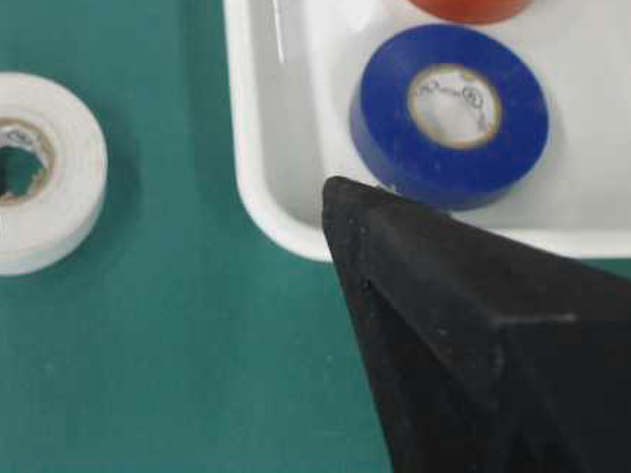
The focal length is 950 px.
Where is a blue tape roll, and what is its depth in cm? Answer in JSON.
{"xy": [451, 68], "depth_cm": 37.4}
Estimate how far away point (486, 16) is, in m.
0.40
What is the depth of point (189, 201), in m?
0.36
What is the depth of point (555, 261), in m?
0.11
